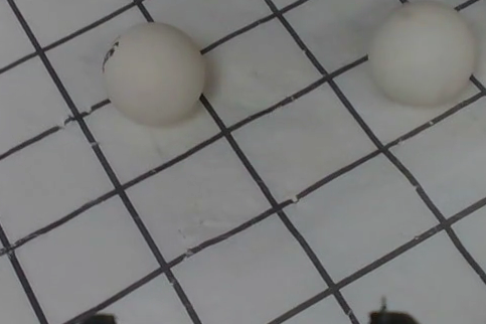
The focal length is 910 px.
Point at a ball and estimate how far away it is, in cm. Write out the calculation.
Pixel: (422, 46)
Endpoints: (369, 54), (476, 54)
Apparent span = 476 − 369 = 107 px
True span ≈ 3.9 cm
Distance from the camera = focal length × true span / apparent span = 910 × 3.9 / 107 = 33.2 cm
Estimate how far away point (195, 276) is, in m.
0.332
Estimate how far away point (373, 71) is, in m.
0.354
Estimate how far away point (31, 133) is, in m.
0.368
